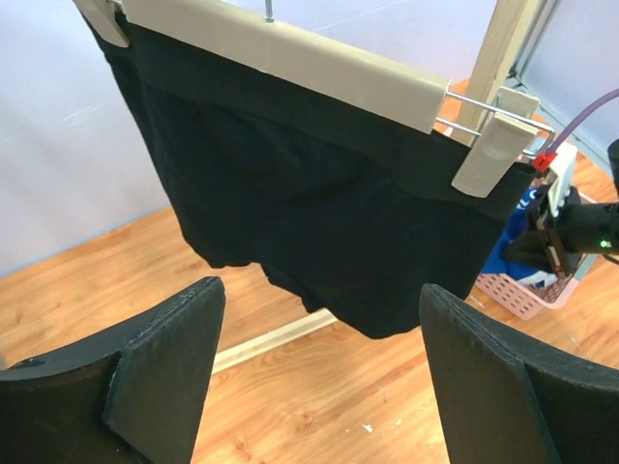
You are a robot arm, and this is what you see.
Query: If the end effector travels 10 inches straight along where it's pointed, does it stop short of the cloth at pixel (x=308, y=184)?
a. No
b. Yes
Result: a
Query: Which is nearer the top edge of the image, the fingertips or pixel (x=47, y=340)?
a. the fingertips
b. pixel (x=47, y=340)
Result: a
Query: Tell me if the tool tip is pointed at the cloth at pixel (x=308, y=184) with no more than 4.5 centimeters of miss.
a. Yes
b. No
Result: b
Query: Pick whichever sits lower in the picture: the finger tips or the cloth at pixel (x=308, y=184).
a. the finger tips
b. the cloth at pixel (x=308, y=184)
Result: a
